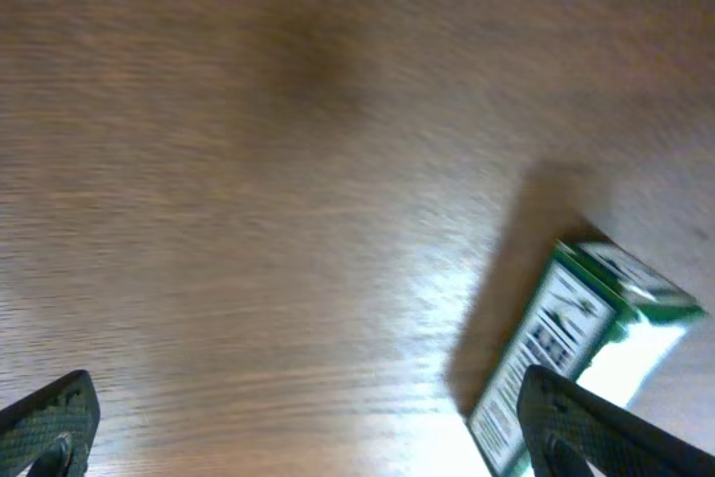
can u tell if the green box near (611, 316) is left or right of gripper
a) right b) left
a)
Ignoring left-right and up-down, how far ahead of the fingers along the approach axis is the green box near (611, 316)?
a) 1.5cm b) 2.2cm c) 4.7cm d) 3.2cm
d)
